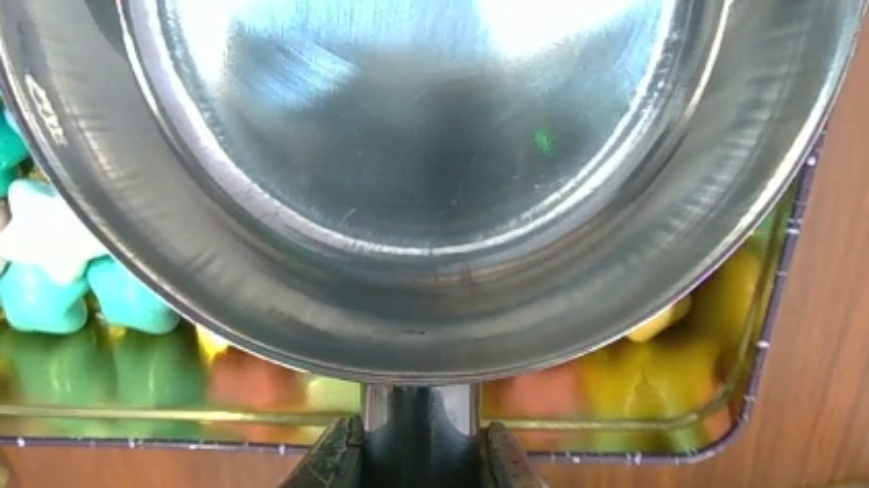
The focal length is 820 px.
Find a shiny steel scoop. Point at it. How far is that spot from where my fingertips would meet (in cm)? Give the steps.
Where the fingertips would meet: at (422, 437), depth ≈ 14.9 cm
Shiny steel scoop: at (425, 104), depth ≈ 11.6 cm
Forward = object depth − fingertip depth = 11.6 − 14.9 = -3.3 cm
Right of the fingertips ≈ 0.1 cm
Down from the fingertips ≈ -5.1 cm
Straight-line distance = √(forward² + right² + down²) = √((-3.3)² + 0.1² + (-5.1)²) = 6.1 cm
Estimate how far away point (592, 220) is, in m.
0.117
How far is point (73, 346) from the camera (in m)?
0.198
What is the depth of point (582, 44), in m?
0.115
